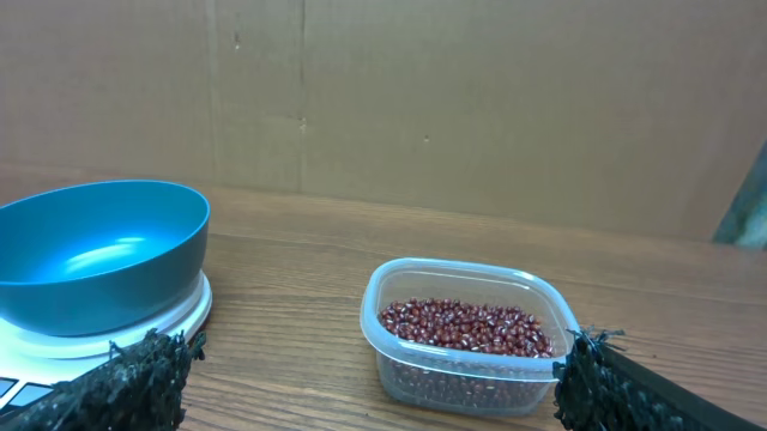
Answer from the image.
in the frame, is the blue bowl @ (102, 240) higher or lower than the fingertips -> Higher
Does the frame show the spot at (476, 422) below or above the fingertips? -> Below
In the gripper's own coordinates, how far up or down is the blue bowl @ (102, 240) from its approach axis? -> Down by 10.8 centimeters
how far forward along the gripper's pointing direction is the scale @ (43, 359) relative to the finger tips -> 13.3 centimeters
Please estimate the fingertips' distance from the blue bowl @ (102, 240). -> 38.8 centimeters
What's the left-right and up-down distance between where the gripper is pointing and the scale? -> Left by 24.0 centimeters / down by 13.8 centimeters
